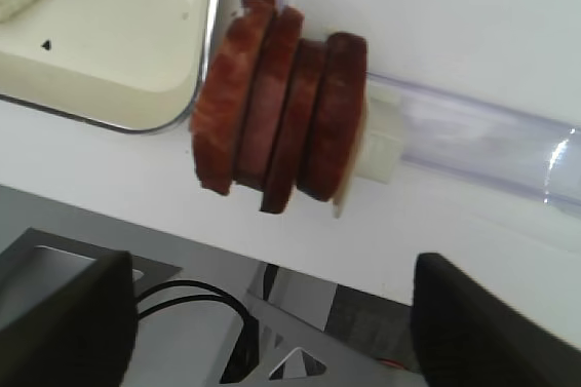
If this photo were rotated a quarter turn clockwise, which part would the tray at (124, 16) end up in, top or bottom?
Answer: top
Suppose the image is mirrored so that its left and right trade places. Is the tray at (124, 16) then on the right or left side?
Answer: right
